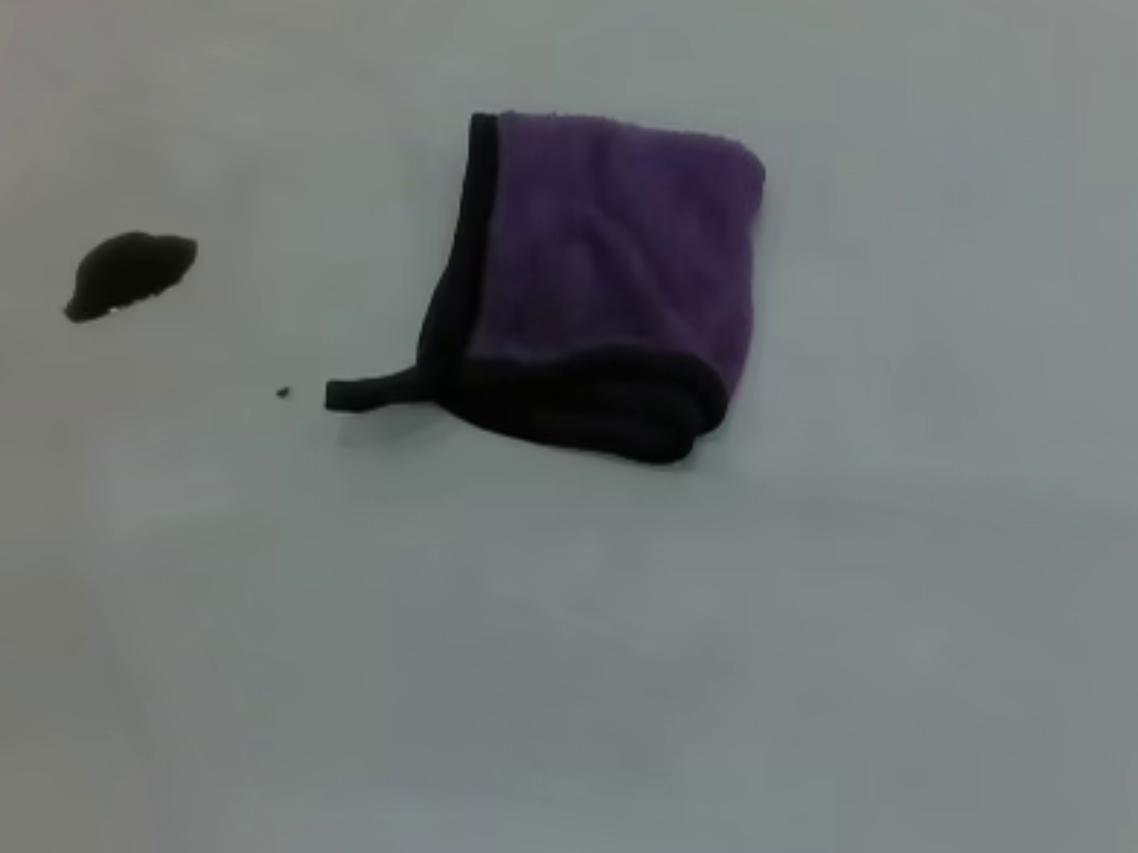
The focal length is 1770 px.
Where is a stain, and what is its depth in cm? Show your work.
Position in the image: (129, 266)
Endpoints: (74, 291), (195, 241)
Span in pixels = sqrt((195 - 74)^2 + (291 - 241)^2) = 131 px
Real span ≈ 4.4 cm
Depth = focal length * real span / span in pixels = 1770 * 4.4 / 131 = 59.5 cm
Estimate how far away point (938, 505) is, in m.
0.556
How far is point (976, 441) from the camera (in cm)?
56.7
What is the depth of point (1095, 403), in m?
0.574
